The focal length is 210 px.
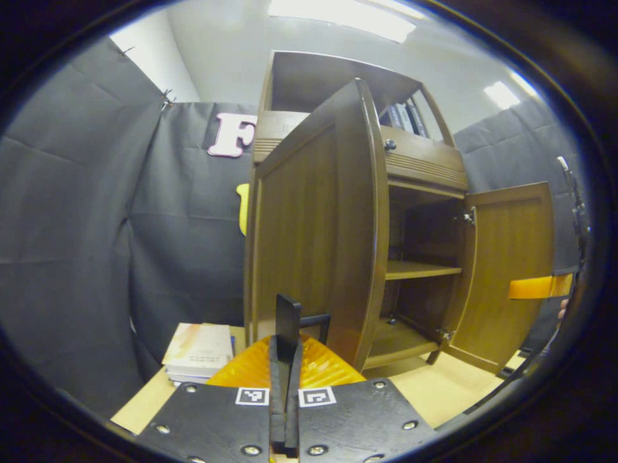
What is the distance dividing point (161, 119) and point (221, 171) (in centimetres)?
59.3

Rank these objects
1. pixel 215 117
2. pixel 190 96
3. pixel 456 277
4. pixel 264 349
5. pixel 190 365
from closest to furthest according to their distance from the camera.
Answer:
pixel 264 349, pixel 190 365, pixel 456 277, pixel 215 117, pixel 190 96

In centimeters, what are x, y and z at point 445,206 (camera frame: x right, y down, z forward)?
(46.7, -9.7, 58.1)

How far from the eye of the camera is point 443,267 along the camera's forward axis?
1.748 ft

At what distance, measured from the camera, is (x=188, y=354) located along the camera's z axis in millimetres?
390

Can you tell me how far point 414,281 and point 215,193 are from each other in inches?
38.68

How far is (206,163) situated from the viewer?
87.3cm

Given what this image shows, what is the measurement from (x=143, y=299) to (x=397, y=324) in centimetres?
114.2

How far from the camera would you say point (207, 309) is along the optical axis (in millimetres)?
809

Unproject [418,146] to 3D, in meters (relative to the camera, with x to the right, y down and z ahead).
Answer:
(0.299, -0.254, 0.448)

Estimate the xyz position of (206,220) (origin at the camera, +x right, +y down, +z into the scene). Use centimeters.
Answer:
(-46.1, -5.6, 84.7)

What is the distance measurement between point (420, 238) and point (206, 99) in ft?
9.449

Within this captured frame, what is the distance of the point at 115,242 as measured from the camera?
55.1 centimetres

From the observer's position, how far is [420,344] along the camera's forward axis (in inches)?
20.01

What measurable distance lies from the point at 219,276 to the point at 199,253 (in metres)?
0.150

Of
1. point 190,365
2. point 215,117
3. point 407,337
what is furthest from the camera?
point 215,117

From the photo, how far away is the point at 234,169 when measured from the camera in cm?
92.0

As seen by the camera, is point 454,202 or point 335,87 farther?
point 335,87

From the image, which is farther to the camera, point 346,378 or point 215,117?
point 215,117

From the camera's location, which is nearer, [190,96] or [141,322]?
[141,322]

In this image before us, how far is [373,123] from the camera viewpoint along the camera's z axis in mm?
126

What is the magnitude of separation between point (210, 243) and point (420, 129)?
103.6 centimetres

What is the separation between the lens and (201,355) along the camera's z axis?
0.401m
